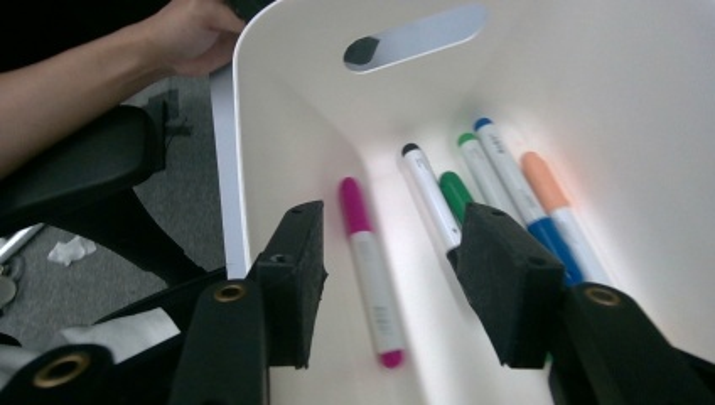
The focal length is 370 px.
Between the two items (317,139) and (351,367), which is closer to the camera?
(351,367)

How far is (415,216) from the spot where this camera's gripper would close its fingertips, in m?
0.157

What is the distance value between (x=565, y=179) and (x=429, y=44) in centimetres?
19.5

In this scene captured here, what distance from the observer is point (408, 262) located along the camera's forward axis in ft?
0.837

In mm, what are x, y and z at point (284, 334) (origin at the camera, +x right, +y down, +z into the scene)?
(-15, 27, 75)

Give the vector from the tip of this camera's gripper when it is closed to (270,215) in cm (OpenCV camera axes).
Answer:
(-4.4, -0.1, 3.7)

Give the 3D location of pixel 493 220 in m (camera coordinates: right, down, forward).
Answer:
(0.033, 0.004, 0.089)

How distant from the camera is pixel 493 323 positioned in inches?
3.27

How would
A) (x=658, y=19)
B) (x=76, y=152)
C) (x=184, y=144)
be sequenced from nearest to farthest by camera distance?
(x=658, y=19), (x=76, y=152), (x=184, y=144)

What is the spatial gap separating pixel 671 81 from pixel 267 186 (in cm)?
18.1

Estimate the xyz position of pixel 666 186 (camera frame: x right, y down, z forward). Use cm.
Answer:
(15.2, -0.8, 17.8)

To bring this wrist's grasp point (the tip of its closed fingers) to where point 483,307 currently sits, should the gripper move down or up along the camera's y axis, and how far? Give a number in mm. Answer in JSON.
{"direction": "down", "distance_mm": 19}

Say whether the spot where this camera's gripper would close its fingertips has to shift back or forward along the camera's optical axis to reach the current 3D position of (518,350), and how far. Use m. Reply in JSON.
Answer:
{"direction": "back", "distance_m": 0.037}

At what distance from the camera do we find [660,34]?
156mm

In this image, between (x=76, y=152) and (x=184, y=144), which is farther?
(x=184, y=144)

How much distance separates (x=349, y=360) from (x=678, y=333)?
0.177 meters

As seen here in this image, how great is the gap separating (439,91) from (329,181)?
0.317 feet

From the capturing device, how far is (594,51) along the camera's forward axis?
0.194 meters

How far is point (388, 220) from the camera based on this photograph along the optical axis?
10.59 inches

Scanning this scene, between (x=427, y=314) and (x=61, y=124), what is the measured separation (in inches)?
13.13

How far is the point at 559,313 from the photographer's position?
7.1 cm

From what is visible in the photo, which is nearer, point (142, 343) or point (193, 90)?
point (142, 343)

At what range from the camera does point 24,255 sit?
1172 millimetres

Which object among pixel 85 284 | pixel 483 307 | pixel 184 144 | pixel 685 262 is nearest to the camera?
pixel 483 307

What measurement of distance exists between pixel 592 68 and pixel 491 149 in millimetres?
78

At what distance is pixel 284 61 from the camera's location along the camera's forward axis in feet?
0.634

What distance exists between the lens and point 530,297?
7.1 centimetres
